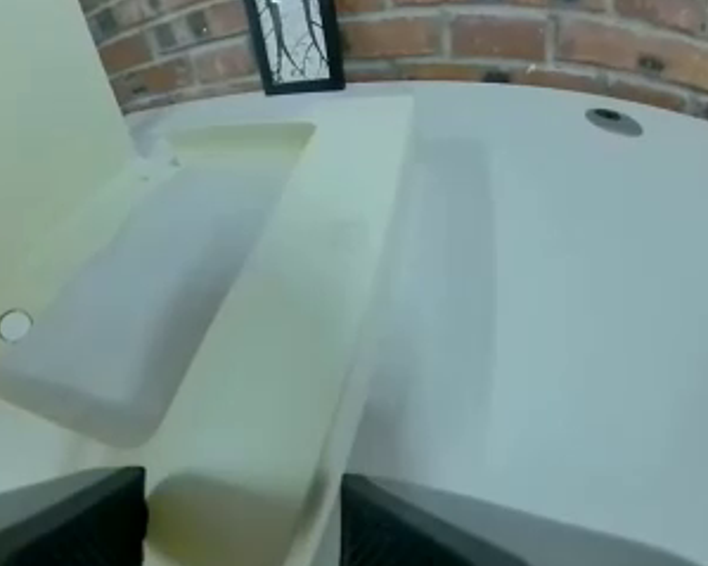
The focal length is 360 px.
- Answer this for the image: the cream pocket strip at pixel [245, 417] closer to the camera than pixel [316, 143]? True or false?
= true
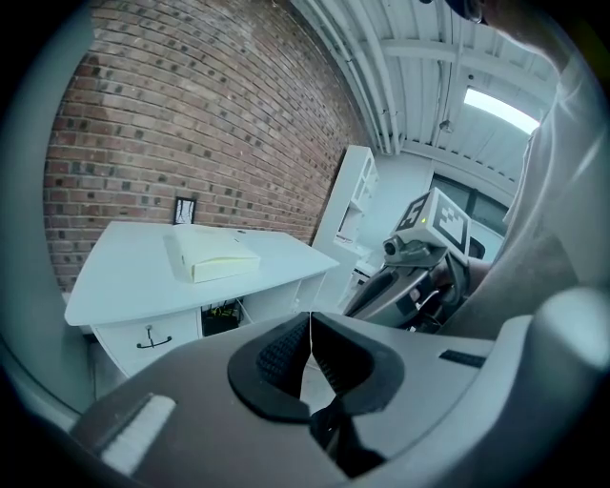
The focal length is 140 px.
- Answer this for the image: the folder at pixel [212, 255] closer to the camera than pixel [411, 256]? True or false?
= false
